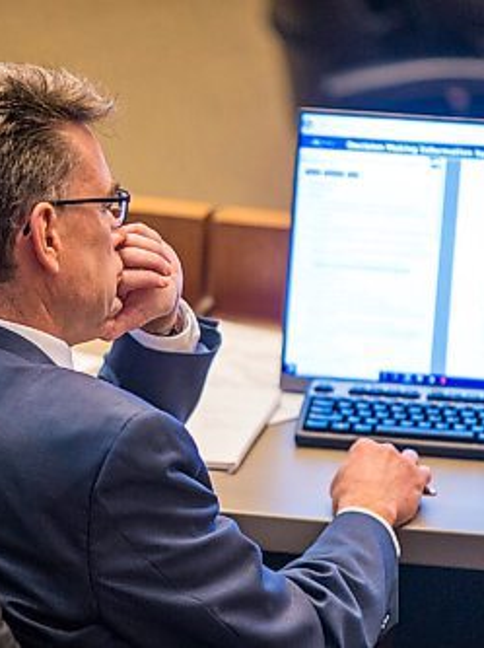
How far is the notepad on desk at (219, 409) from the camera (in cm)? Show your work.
Endpoints: (80, 345), (240, 466)
True size ≈ 25.8 cm
Apparent size = √((240 − 80)² + (466 − 345)²) = 201 px
Focal length ≈ 3370 px
Distance = focal length × true size ÷ apparent size = 3370 × 25.8 ÷ 201 = 432.6 cm
